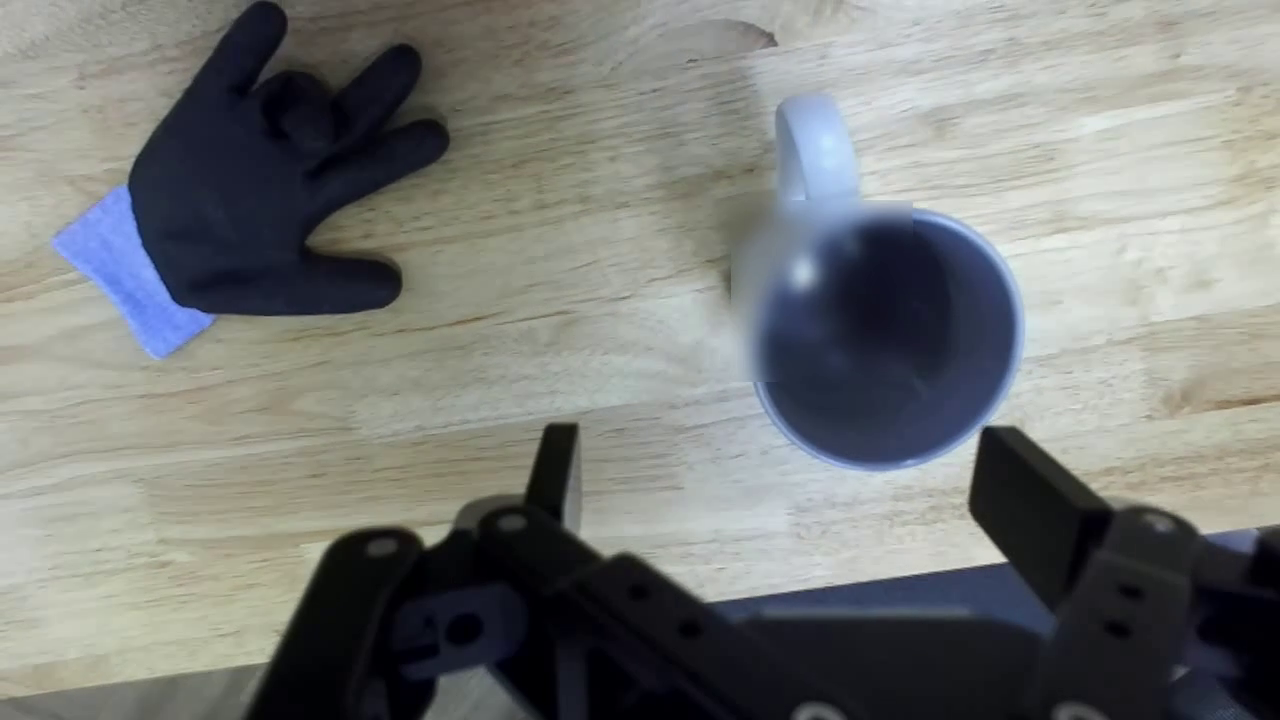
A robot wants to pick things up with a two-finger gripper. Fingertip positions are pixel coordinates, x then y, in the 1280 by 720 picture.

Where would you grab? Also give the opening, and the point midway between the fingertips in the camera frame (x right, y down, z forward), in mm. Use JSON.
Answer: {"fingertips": [[765, 228], [1025, 270]], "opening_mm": 90, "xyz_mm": [85, -39, 248]}

